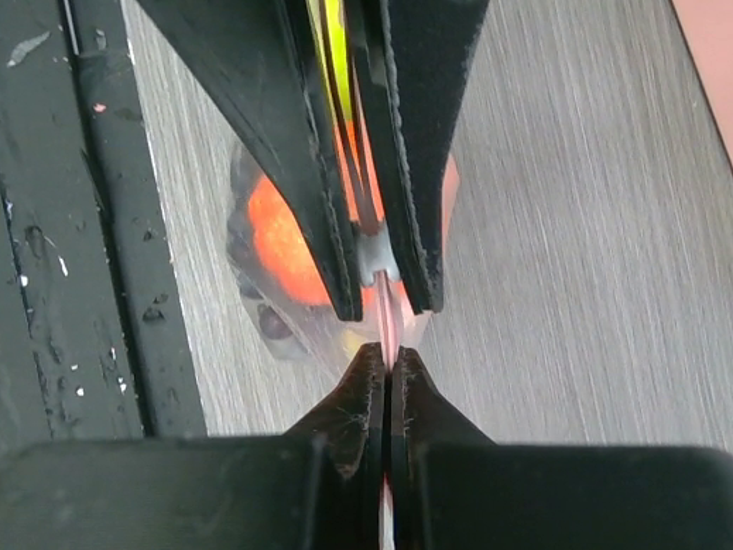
Say which is more distant from the camera: point (722,126) or point (422,166). Point (722,126)
How far does point (722,126) sit from point (235,529), in inches? 20.7 in
How far apart, point to point, are point (422,166) and point (596,314), in inches? 15.2 in
Tell me how far into the scene point (596,314) sits, measured from the camera. [inches] 17.1 in
Depth reading at point (463,296), in inches? 16.8 in
